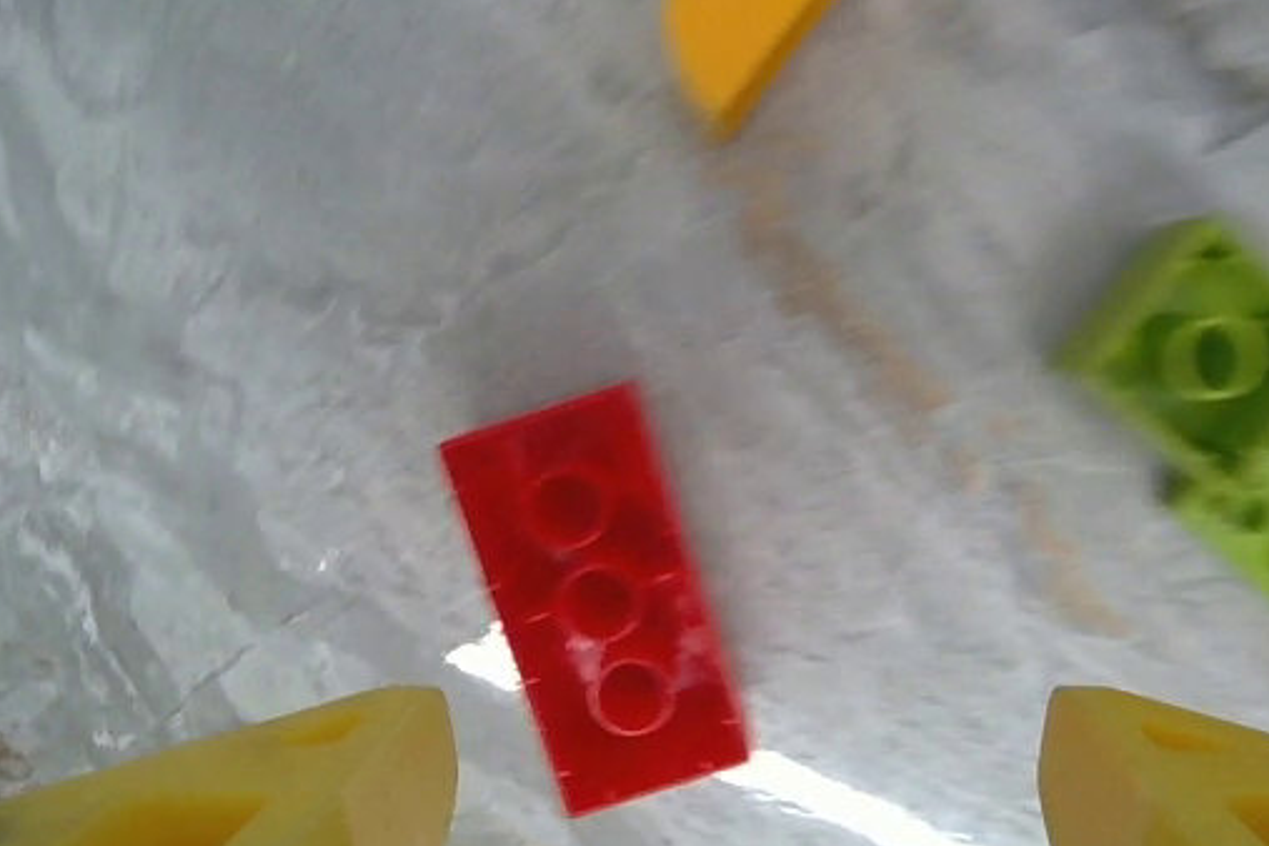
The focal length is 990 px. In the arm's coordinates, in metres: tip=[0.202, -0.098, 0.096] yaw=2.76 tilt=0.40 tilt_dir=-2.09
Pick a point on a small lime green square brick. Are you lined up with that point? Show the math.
Small lime green square brick: pixel (1202, 346)
Spot straight below the gripper: (720, 547)
Offset right in the picture: about 0.077 m
Offset up in the picture: about 0.036 m
Picture right, in the arm's axes = (cos(yaw), sin(yaw)) = (cos(2.76), sin(2.76)) = (-0.928, 0.372)
Picture up, in the arm's axes = (-sin(yaw), cos(yaw)) = (-0.372, -0.928)
Move = offset right * picture right + offset up * picture up = 0.077 * (-0.928, 0.372) + 0.036 * (-0.372, -0.928) = (-0.085, -0.005) m
Goal = tip + move = (0.202, -0.098) + (-0.085, -0.005) = (0.117, -0.103) m
Length of the move = sqrt((-0.085)^2 + (-0.005)^2) = 0.085 m
Lined up (within 0.02 m)? 0.085 >= 0.02, so no
